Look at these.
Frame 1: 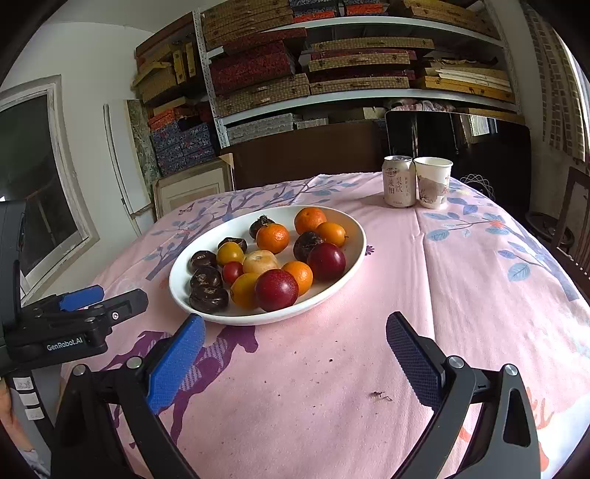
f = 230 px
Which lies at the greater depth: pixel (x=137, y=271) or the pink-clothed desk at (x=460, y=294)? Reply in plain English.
Farther: pixel (x=137, y=271)
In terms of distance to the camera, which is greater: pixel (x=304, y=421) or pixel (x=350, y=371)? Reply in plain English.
Looks like pixel (x=350, y=371).
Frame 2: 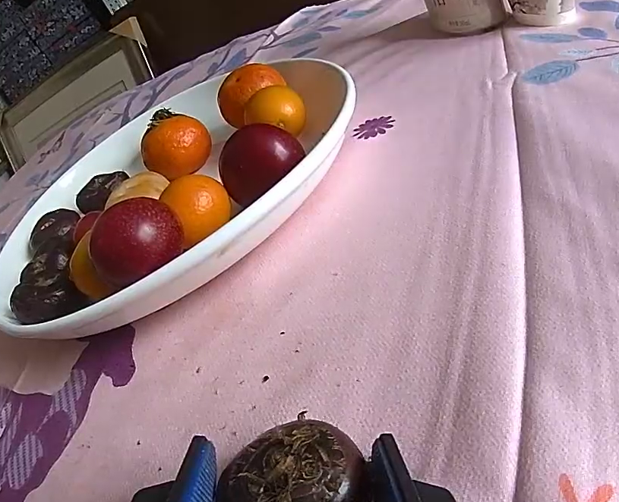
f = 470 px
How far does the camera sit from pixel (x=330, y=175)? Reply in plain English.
238 millimeters, roughly.
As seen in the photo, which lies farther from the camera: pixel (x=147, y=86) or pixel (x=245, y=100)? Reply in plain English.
My answer is pixel (x=147, y=86).
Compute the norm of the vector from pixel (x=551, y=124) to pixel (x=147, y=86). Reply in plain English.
Roughly 539 millimeters in a straight line.
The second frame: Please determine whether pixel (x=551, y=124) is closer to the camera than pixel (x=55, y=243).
yes
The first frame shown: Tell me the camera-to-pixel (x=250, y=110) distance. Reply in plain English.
It's 1055 millimeters away.
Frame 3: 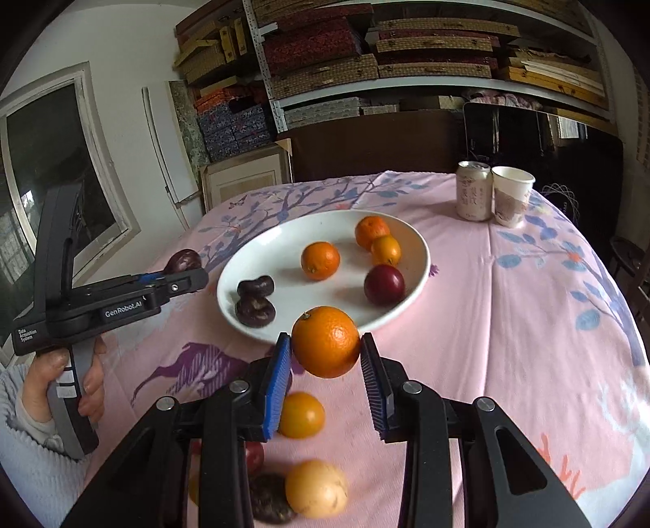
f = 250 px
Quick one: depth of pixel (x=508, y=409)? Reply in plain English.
Maybe 133 millimeters.
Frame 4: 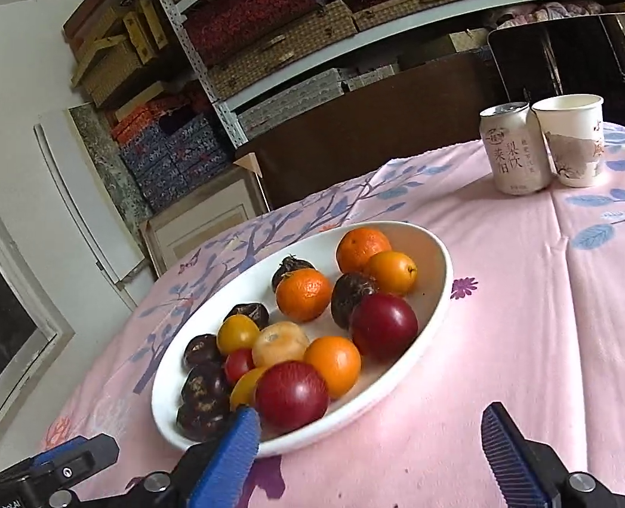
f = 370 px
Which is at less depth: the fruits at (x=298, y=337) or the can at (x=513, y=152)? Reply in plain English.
The fruits is nearer.
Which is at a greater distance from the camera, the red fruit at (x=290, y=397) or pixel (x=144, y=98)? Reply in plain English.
Pixel (x=144, y=98), by depth.
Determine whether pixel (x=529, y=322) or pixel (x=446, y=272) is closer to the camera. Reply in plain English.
Pixel (x=529, y=322).
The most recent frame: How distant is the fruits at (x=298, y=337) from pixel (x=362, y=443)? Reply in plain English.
My estimate is 82 millimeters.
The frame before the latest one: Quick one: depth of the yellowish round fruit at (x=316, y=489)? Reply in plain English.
About 105 millimeters from the camera.
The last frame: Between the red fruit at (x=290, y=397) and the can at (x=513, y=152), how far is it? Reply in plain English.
Just about 301 millimeters.
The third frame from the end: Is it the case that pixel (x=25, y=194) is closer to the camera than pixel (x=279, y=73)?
no
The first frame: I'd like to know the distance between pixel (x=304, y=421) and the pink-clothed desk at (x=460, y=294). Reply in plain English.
184 millimeters or so.
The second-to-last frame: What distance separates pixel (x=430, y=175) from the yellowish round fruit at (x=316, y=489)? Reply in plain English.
It's about 609 millimeters.
